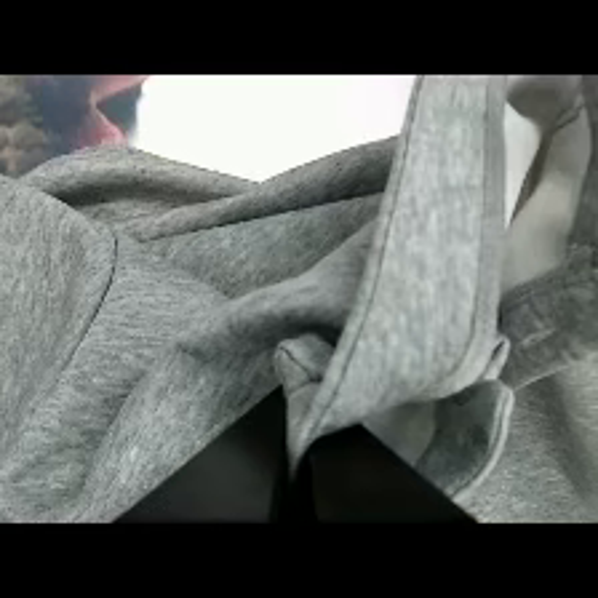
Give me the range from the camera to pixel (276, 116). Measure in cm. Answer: 29.0 cm
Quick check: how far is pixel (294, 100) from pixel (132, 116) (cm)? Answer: 7.3 cm
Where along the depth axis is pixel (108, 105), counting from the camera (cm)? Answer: 27.8 cm
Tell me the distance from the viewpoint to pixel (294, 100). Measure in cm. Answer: 29.1 cm
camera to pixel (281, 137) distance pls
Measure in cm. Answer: 29.5 cm
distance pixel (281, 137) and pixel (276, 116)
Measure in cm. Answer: 1.0 cm
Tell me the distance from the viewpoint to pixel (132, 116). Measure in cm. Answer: 27.9 cm
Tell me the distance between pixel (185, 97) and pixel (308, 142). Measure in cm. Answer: 6.0 cm
